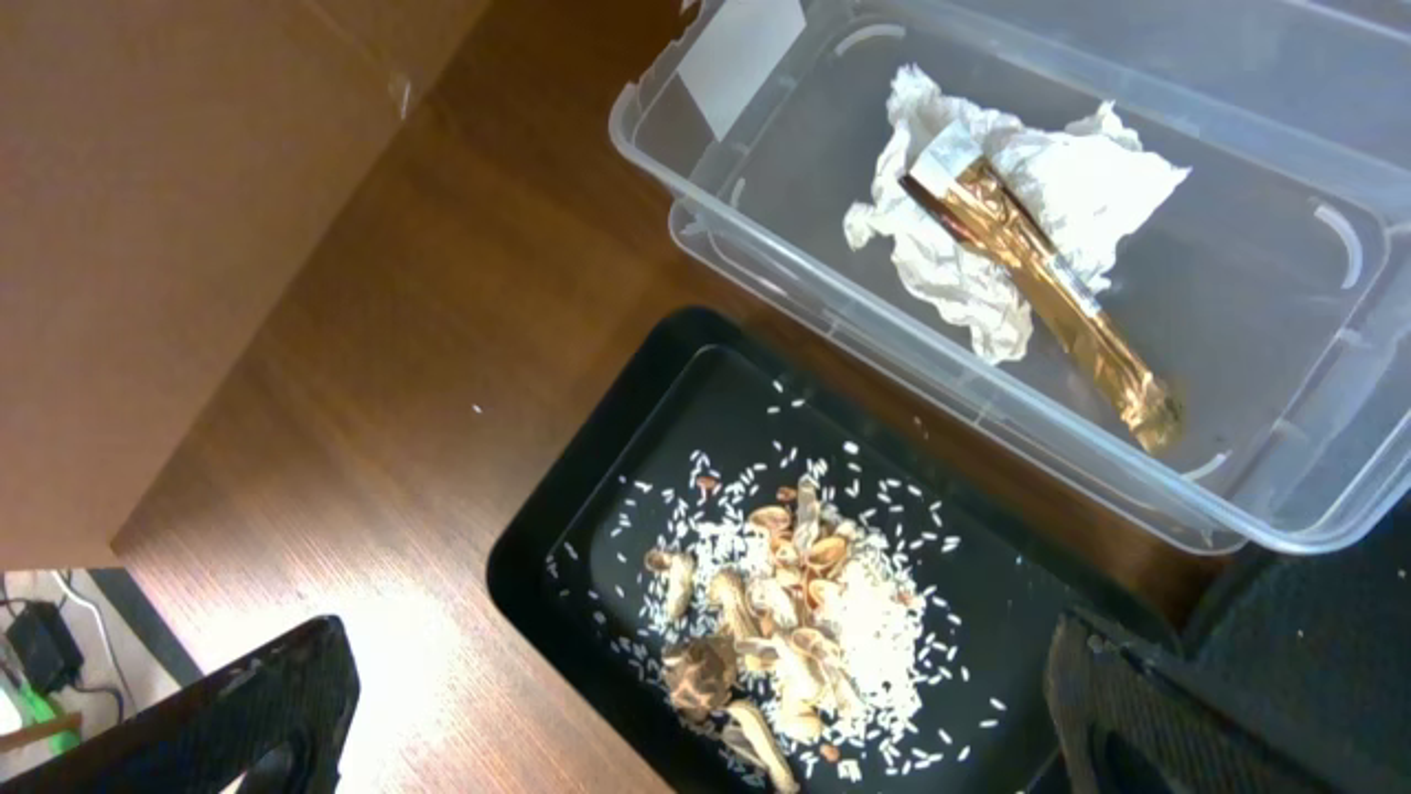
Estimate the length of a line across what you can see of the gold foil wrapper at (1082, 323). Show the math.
True size: about 14.7 cm
Edges: (951, 180), (1180, 430)
Size in pixels = sqrt((1180 - 951)^2 + (430 - 180)^2) = 339 px
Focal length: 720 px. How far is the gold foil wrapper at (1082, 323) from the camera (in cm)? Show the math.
Depth = focal length * true size / size in pixels = 720 * 14.7 / 339 = 31.2 cm
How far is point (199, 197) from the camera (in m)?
0.44
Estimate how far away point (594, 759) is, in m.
0.37
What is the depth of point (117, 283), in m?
0.43
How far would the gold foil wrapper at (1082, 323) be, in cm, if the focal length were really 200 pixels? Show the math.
Depth = focal length * true size / size in pixels = 200 * 14.7 / 339 = 8.7 cm
